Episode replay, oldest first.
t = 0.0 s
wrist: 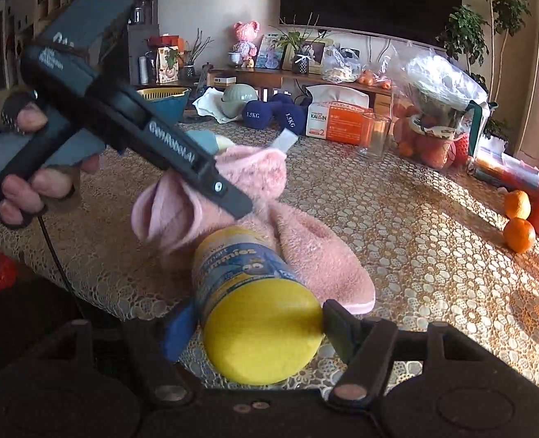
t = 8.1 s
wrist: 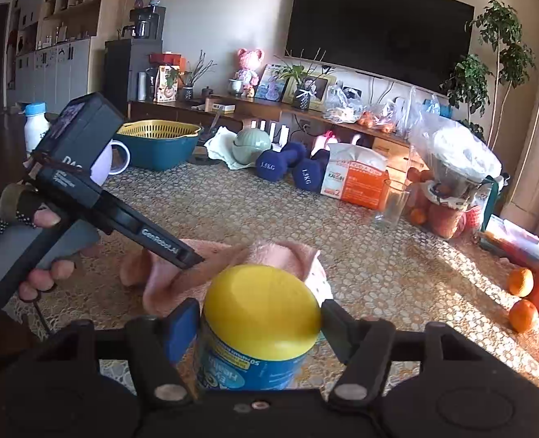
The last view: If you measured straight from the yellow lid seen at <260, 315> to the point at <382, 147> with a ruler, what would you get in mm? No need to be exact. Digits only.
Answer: 1679
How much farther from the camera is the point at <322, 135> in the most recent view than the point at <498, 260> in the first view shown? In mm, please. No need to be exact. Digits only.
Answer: 1511
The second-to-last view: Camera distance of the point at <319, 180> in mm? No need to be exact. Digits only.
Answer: 426
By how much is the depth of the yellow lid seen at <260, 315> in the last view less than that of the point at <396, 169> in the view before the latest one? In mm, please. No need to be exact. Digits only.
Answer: 377
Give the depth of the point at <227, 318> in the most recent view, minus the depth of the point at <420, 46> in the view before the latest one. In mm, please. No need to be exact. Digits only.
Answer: -1321
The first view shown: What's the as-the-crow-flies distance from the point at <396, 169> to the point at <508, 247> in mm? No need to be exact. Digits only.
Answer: 235
